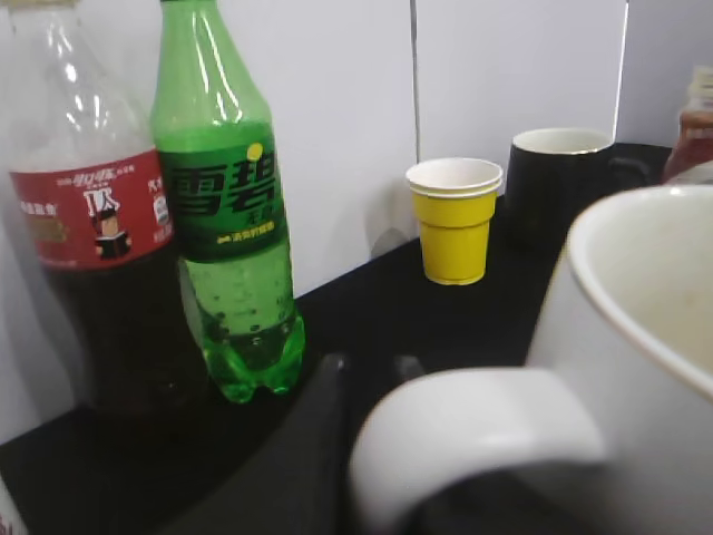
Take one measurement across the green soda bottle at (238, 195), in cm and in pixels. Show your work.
Physical size ≈ 5.6 cm
Edges: (169, 206), (281, 189)
Size in the image = sqrt((281 - 169)^2 + (206 - 189)^2) = 113 px
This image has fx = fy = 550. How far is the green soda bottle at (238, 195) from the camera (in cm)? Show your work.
Depth = focal length * physical size / size in the image = 550 * 5.6 / 113 = 27.3 cm
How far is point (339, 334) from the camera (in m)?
0.369
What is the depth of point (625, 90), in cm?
73.3
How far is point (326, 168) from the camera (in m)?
0.415
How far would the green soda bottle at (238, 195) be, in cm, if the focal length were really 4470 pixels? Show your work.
Depth = focal length * physical size / size in the image = 4470 * 5.6 / 113 = 221.5 cm
